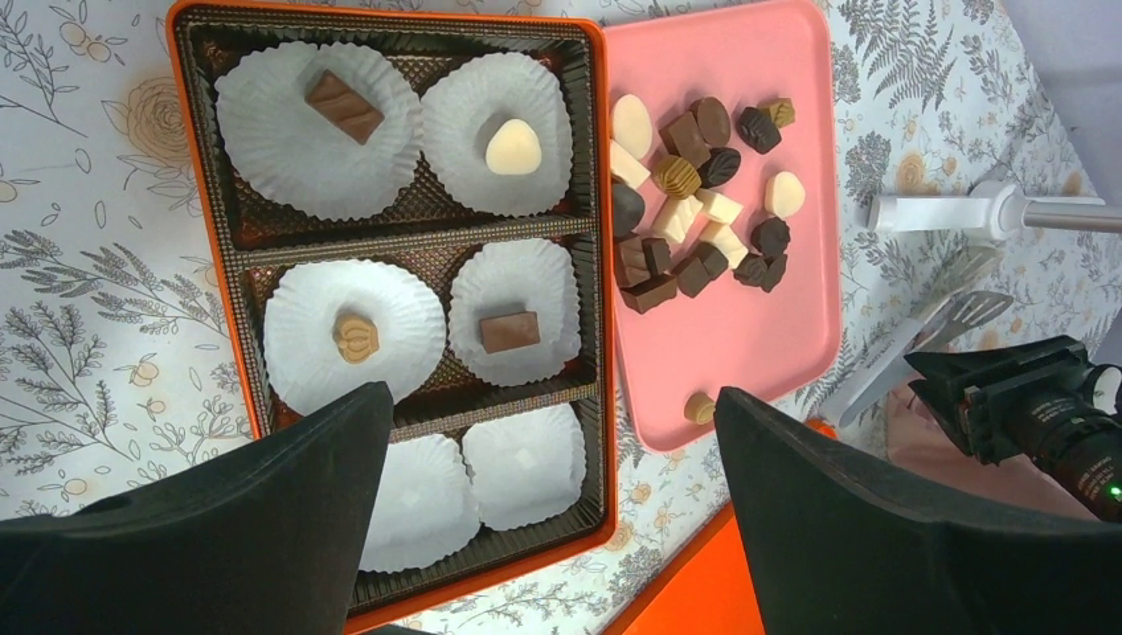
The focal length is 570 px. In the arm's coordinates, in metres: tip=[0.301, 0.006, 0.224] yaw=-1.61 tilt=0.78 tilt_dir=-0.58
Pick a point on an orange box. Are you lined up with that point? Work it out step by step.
Orange box: at (254, 245)
Spot straight below the gripper: (399, 285)
Gap right in the image ≈ -0.070 m
Gap up in the image ≈ 0.026 m
Image right, in the arm's axes = (cos(yaw), sin(yaw)) = (cos(-1.61), sin(-1.61)) = (-0.039, -0.999)
Image up, in the arm's axes = (-sin(yaw), cos(yaw)) = (0.999, -0.039)
Move = gap right × image right + gap up × image up = -0.070 × (-0.039, -0.999) + 0.026 × (0.999, -0.039) = (0.029, 0.069) m
Target = tip + move = (0.301, 0.006) + (0.029, 0.069) = (0.330, 0.075) m
Distance to move = √(0.029² + 0.069²) = 0.075 m
Lined up (within 0.02 m)? 0.075 ≥ 0.02, so no
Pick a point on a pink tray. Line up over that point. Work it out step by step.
Pink tray: at (753, 340)
Spot straight below the gripper: (399, 285)
Gap right in the image ≈ 0.288 m
Gap up in the image ≈ -0.068 m
Image right, in the arm's axes = (cos(yaw), sin(yaw)) = (cos(-1.61), sin(-1.61)) = (-0.039, -0.999)
Image up, in the arm's axes = (-sin(yaw), cos(yaw)) = (0.999, -0.039)
Move = gap right × image right + gap up × image up = 0.288 × (-0.039, -0.999) + (-0.068) × (0.999, -0.039) = (-0.079, -0.285) m
Target = tip + move = (0.301, 0.006) + (-0.079, -0.285) = (0.222, -0.279) m
Distance to move = √((-0.079)² + (-0.285)²) = 0.296 m
Already lined up (within 0.02 m)? 0.296 ≥ 0.02, so no
